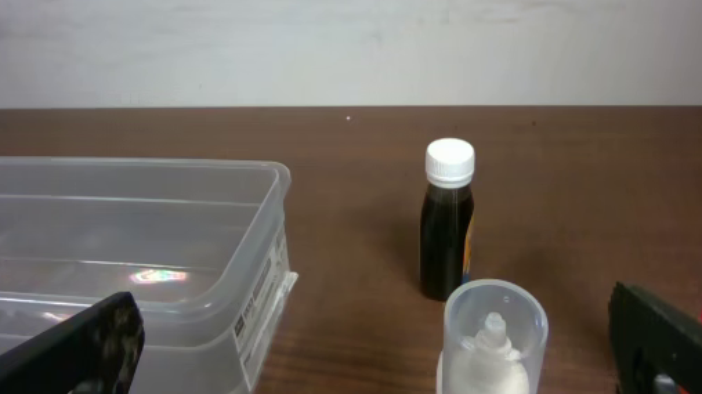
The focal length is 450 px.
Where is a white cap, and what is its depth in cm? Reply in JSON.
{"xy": [451, 152], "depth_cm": 28.1}
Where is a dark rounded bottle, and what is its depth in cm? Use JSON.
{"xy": [448, 208], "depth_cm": 28.6}
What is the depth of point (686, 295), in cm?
30.1
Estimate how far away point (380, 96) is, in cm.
65.1
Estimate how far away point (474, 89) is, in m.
0.62
